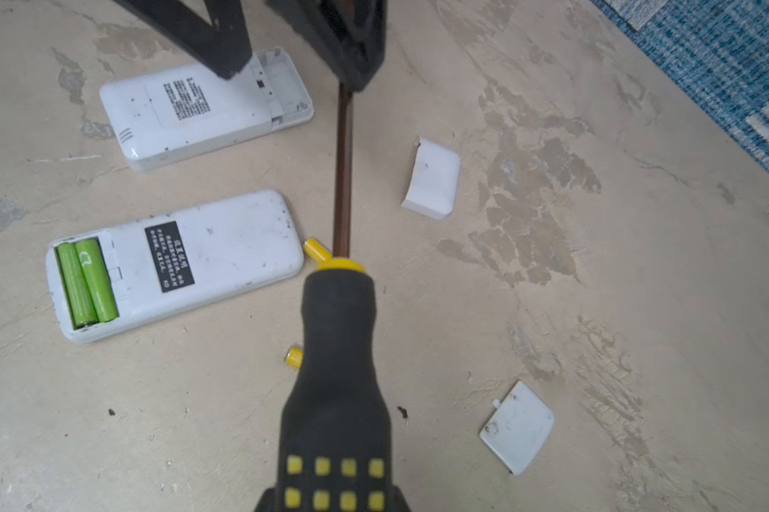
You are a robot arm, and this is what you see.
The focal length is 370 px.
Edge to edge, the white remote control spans 5.4 centimeters.
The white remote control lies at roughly 20.9 centimeters from the camera.
